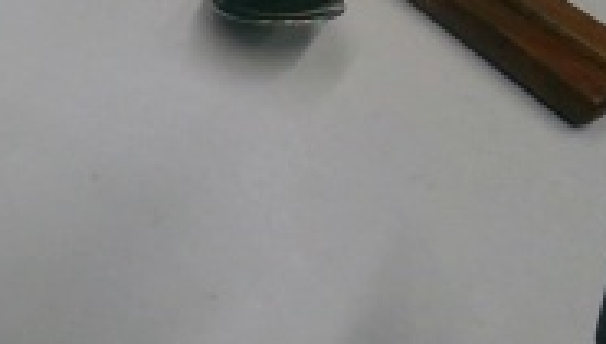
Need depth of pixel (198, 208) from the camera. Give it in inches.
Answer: 6.1 in
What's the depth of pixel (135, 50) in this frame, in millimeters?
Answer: 183 mm
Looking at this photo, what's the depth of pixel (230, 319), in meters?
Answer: 0.140 m
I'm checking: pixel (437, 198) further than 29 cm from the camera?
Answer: No
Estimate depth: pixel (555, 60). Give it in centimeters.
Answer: 20.0 cm
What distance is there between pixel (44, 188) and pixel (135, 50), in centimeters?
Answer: 5.1 cm
